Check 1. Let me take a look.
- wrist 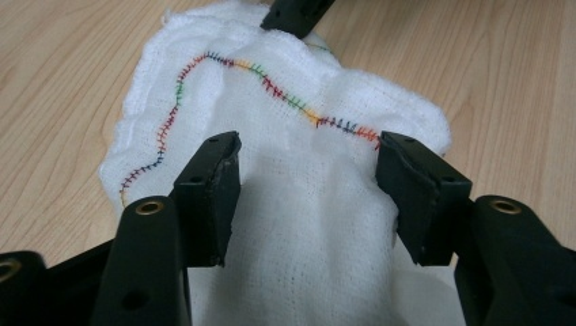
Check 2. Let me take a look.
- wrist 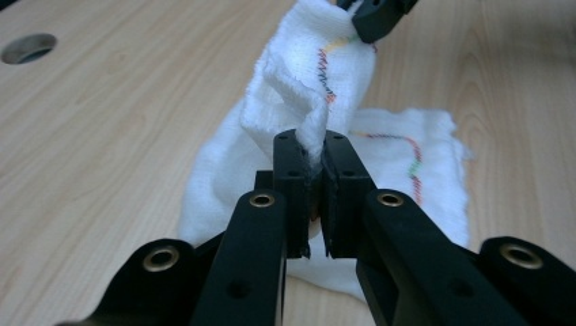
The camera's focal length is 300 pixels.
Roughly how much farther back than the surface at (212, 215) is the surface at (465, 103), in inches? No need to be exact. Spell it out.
two inches
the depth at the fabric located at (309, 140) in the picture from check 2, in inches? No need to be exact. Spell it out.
four inches
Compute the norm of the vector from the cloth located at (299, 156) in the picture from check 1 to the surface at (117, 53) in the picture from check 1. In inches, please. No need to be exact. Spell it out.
five inches
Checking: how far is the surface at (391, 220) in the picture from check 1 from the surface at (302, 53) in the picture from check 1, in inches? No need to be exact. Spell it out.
three inches
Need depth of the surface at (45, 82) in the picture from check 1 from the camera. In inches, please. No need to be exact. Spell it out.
six inches
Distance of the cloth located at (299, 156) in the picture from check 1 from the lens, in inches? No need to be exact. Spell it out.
four inches
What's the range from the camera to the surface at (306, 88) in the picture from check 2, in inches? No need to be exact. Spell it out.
four inches
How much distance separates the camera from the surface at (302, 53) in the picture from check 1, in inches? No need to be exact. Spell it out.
five inches
